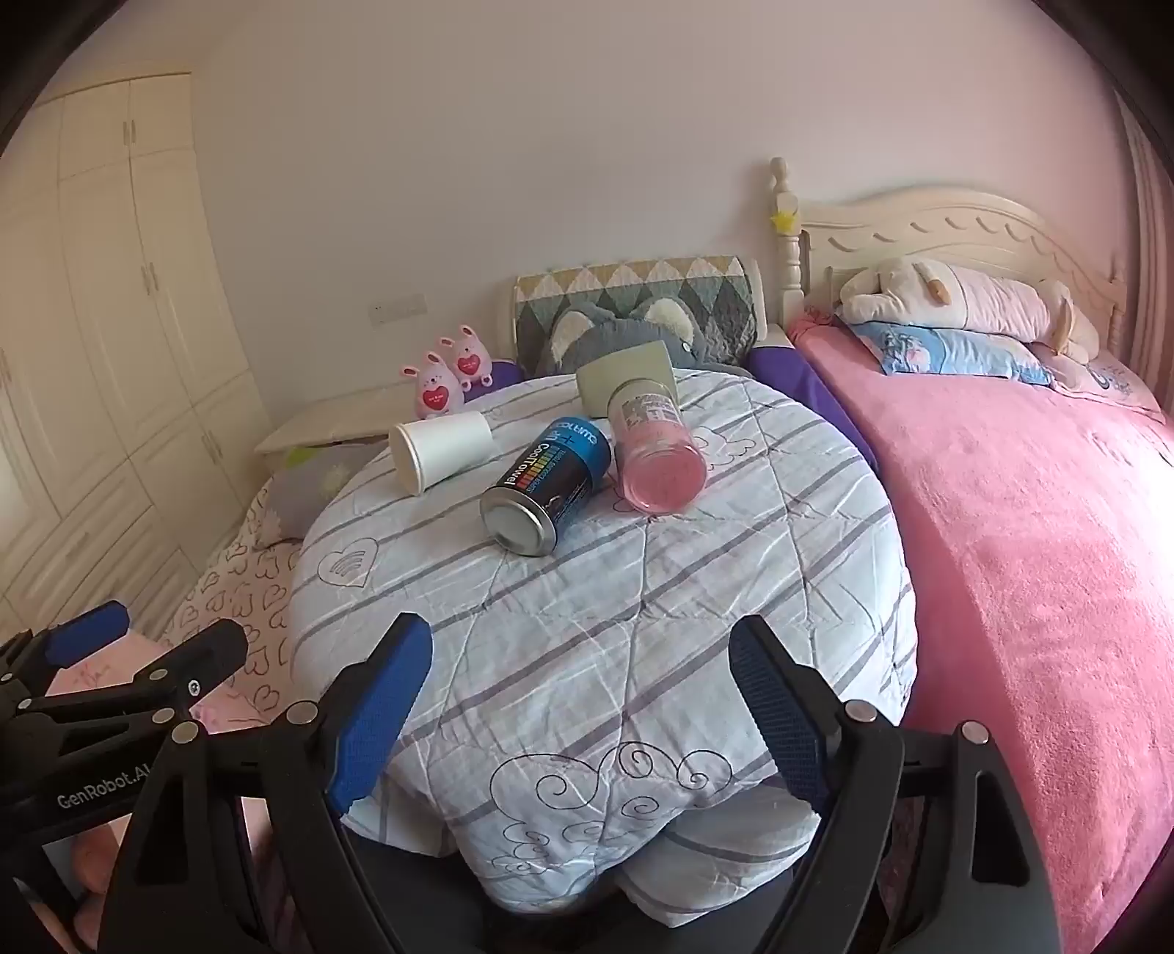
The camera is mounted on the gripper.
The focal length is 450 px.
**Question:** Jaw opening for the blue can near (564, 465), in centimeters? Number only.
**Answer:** 5.7

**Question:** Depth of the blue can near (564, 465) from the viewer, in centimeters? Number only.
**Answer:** 33.8

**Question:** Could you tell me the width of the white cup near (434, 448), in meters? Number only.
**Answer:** 0.059

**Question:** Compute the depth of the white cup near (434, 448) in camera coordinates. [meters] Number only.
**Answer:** 0.415

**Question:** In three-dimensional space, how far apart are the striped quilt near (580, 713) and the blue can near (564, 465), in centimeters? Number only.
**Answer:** 18.1

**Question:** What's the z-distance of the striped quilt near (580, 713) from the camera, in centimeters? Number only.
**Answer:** 22.5

